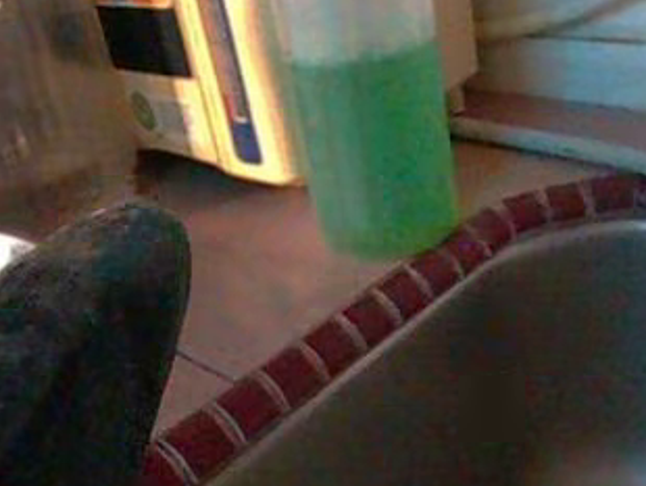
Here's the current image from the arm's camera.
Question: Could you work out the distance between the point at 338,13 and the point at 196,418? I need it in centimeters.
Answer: 15

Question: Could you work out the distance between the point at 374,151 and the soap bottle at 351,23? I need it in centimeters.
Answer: 5

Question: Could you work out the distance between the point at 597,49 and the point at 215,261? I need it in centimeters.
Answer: 23

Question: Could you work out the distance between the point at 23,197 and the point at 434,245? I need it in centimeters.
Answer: 21

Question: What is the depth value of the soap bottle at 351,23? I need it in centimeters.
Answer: 29

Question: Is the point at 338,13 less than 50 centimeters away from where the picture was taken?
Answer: yep

